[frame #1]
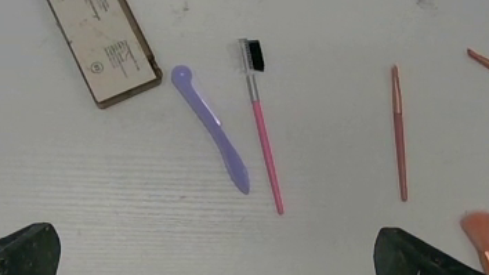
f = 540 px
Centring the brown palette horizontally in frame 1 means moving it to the right.
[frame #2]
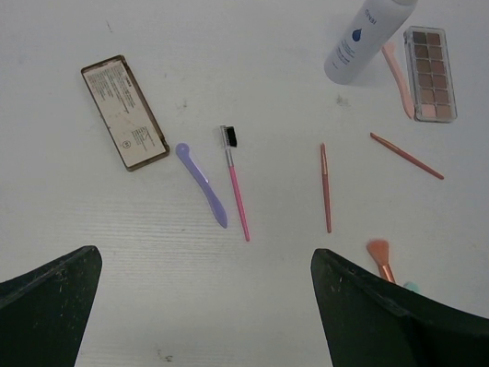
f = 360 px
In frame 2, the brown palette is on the right.
